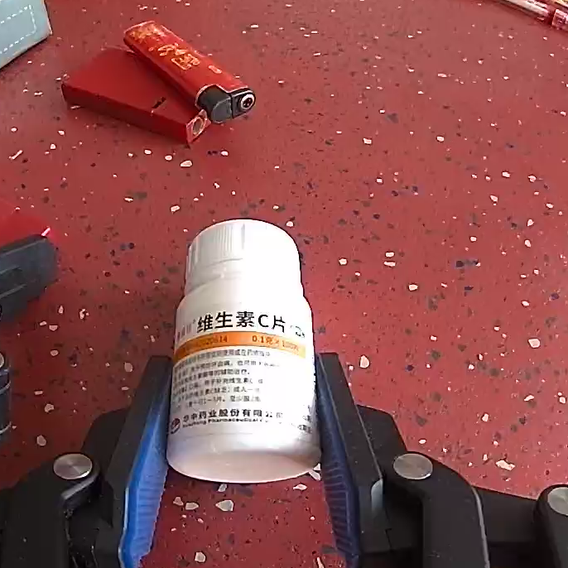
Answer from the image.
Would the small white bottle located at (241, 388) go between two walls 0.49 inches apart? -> No.
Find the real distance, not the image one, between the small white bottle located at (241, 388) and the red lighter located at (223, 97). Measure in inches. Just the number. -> 4.4
